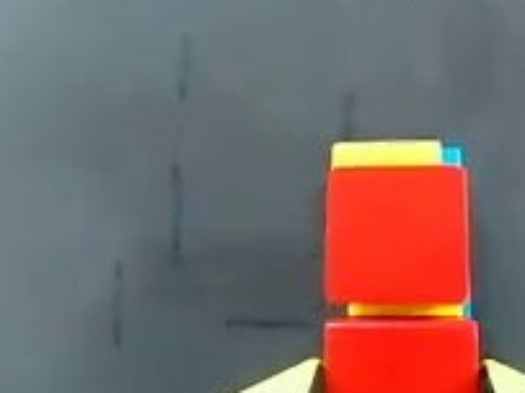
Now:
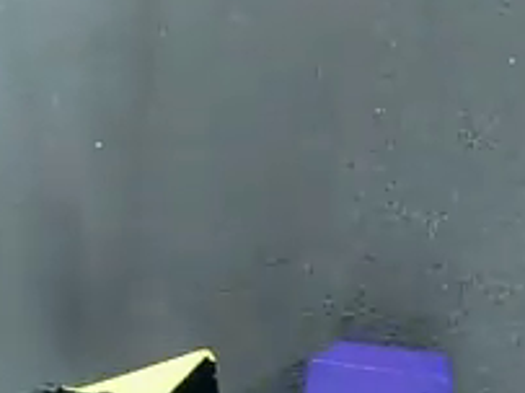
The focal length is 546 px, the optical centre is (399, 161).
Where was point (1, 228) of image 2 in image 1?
[425, 14]
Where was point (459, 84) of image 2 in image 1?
out of view
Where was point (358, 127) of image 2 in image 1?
out of view
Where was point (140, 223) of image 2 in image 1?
out of view
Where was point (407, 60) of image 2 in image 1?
out of view
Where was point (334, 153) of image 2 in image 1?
out of view
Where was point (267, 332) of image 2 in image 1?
out of view
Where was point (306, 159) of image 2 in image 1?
out of view
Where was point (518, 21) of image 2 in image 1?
out of view
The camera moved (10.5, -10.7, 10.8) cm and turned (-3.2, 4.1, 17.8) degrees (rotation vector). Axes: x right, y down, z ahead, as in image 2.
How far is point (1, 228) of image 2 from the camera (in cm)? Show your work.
Same point in image 1: (425, 14)
Lens distortion: too large to triangulate
Depth by eye ≈ 14.8 cm
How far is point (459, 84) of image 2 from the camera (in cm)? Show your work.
Same point in image 1: out of view, so can't triangulate
Depth by eye ≈ 14.9 cm
